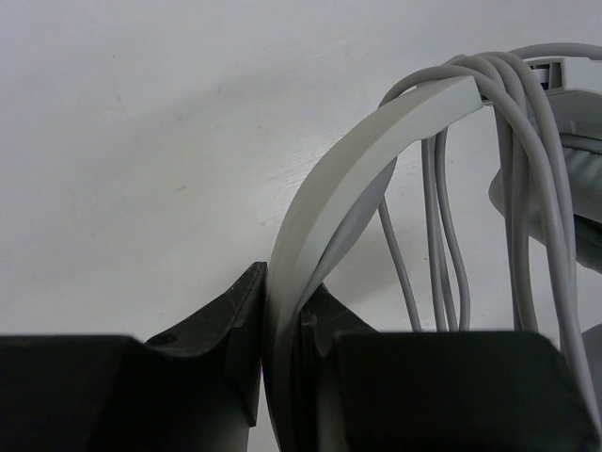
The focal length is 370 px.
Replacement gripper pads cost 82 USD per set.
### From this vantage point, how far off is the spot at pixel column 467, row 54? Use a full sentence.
From where the picture was taken, the spot at pixel column 467, row 54 is about 363 mm away.

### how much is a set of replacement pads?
A set costs 82 USD.

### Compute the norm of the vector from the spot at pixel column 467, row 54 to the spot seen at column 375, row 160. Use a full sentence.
In the real scene, the spot at pixel column 467, row 54 and the spot seen at column 375, row 160 are separated by 341 mm, point to point.

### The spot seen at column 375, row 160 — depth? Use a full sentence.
The spot seen at column 375, row 160 lies at roughly 97 mm from the camera.

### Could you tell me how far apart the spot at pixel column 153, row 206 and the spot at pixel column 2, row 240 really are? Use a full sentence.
The Euclidean distance from the spot at pixel column 153, row 206 to the spot at pixel column 2, row 240 measures 134 mm.

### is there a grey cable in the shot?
Yes, there's a grey cable looped on the right side.

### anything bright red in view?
No, nothing bright red is in view.

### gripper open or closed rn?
It's closed on the curved white piece.

